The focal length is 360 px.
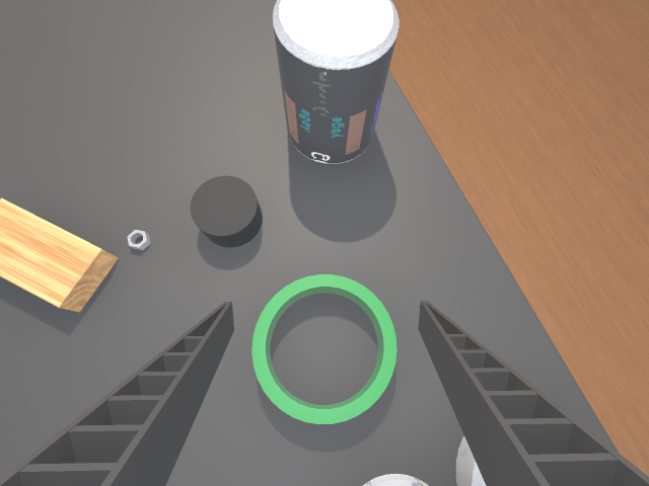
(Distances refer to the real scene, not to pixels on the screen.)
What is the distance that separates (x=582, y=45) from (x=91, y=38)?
141.8 cm

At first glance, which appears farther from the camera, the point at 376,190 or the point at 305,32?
the point at 376,190

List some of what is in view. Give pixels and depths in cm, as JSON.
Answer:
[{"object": "block", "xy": [38, 256], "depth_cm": 25.1}, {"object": "cap", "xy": [226, 211], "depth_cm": 26.0}, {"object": "can", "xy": [334, 72], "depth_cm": 20.5}, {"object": "nut", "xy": [135, 236], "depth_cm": 27.8}]

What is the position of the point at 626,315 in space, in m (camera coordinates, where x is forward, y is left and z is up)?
(0.883, -0.761, -0.183)

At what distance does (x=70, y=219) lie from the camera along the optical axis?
0.285 meters

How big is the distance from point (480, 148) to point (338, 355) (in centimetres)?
95.8

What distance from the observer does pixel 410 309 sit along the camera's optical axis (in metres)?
0.266

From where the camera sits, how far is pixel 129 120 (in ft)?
1.028

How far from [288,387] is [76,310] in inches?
6.10

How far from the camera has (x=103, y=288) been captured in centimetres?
26.9

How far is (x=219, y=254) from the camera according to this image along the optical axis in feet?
0.910

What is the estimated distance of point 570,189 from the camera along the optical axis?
3.254ft

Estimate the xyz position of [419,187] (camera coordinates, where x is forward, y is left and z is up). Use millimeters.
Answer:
(297, -79, 45)

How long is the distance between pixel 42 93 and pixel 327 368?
0.329 metres

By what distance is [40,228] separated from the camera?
0.846 feet

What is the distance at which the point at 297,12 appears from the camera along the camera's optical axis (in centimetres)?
20.9
